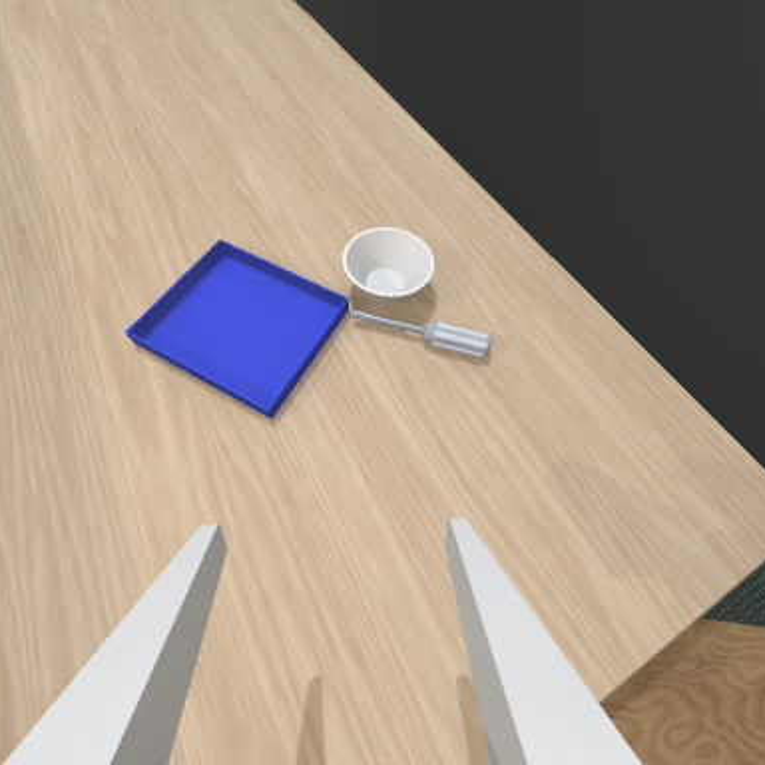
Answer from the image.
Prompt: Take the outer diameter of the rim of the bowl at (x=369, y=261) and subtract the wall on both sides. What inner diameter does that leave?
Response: Approx. 3.3 in

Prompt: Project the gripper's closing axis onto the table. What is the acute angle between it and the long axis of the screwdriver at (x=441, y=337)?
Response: Approx. 16°

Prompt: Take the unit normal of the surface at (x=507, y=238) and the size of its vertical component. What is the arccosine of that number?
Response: Approx. 0°

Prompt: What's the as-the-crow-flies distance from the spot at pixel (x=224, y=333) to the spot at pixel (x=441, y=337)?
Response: Approx. 8.4 in

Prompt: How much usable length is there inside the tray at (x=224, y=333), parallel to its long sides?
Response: Approx. 6.1 in

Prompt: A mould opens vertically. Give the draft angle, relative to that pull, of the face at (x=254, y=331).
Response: Approx. 90°

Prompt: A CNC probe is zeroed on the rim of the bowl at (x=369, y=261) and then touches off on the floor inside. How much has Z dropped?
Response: Approx. 1.3 in

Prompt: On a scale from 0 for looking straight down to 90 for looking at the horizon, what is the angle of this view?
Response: Approx. 27°

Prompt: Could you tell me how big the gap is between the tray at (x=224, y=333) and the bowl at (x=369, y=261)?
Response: Approx. 0.6 in

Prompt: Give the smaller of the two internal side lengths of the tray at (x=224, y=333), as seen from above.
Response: Approx. 5.3 in

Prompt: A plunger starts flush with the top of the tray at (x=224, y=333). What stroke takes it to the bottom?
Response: Approx. 0.7 in

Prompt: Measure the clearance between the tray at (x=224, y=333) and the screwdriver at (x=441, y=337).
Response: Approx. 0.4 in

